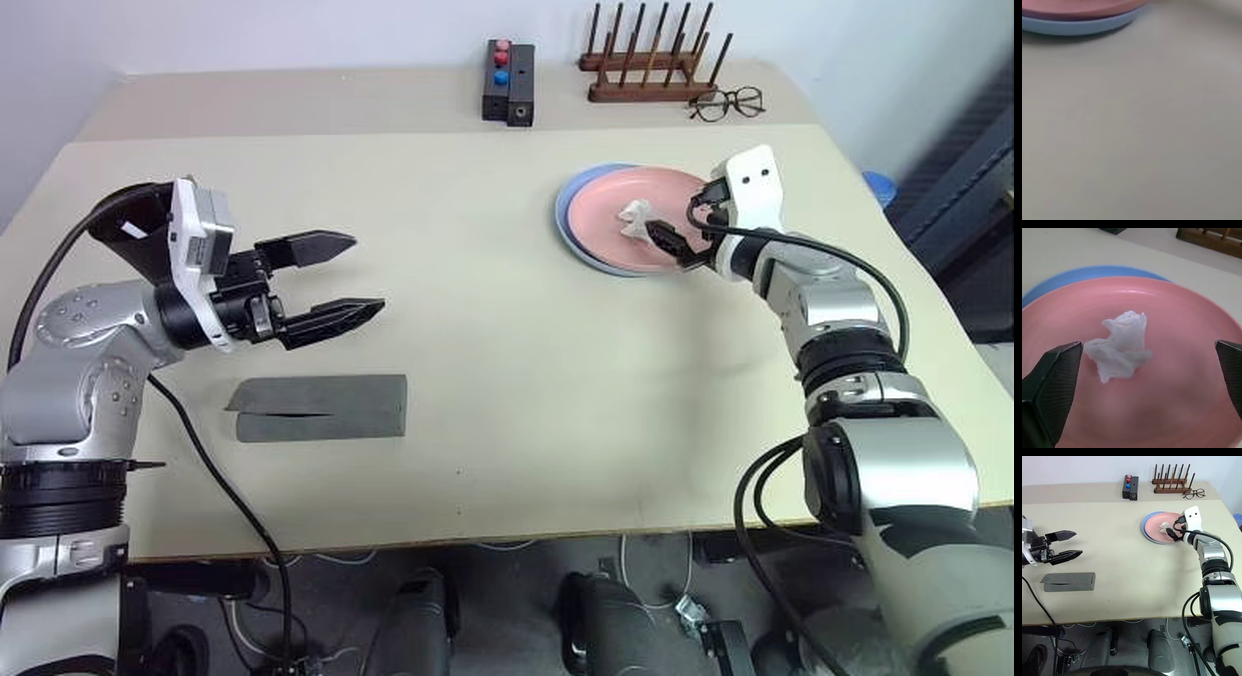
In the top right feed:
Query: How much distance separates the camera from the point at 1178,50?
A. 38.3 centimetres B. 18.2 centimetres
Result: A
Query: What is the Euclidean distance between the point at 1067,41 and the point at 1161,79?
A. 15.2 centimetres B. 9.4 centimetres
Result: B
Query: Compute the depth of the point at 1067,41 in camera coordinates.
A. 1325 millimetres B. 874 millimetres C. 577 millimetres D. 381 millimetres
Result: D
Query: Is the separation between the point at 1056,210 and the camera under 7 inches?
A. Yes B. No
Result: B
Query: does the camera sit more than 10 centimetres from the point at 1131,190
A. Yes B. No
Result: A
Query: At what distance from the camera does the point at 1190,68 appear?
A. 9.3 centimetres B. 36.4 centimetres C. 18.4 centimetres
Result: B
